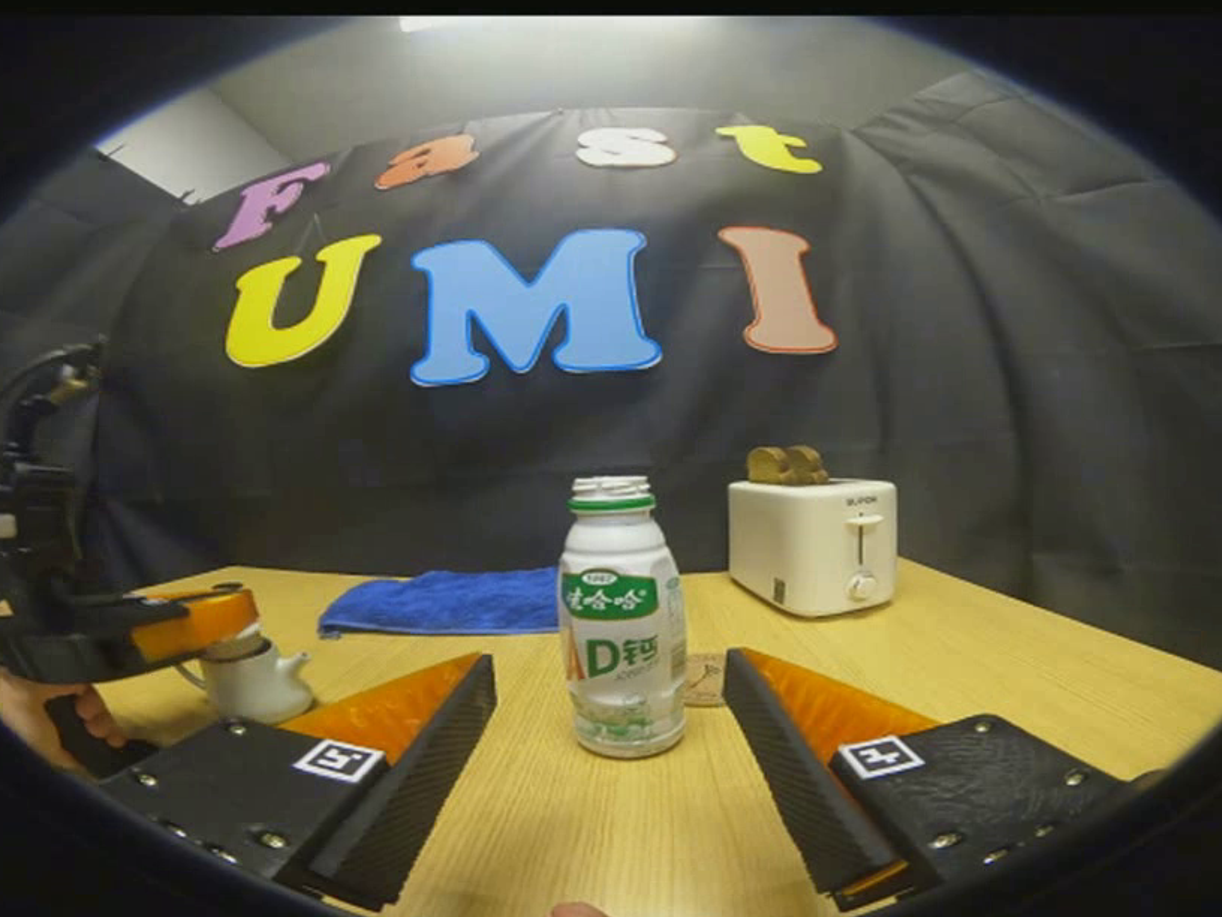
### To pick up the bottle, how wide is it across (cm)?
5.8 cm

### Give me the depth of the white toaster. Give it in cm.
39.0 cm

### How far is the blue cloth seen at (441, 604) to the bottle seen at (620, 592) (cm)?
32.5 cm

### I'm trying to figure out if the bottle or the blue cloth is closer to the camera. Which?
The bottle

